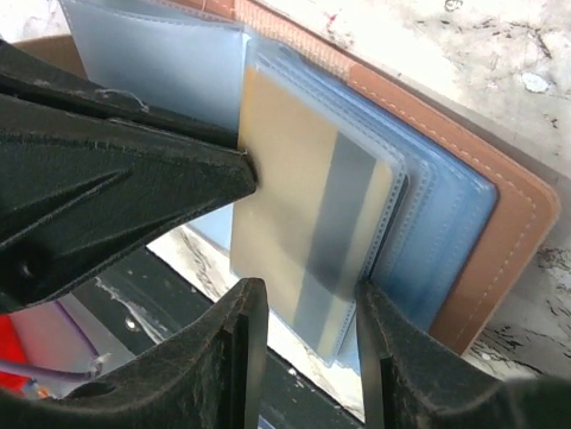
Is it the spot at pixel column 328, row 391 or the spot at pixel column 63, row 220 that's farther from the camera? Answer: the spot at pixel column 328, row 391
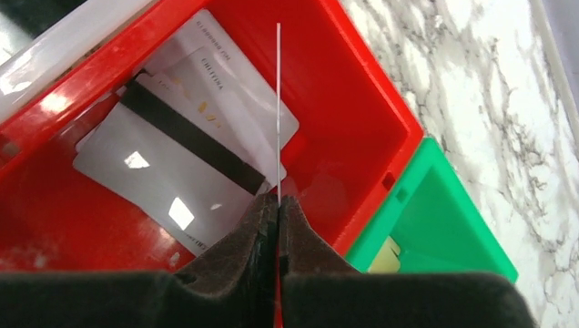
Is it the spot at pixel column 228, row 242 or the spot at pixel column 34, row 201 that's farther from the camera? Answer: the spot at pixel column 34, row 201
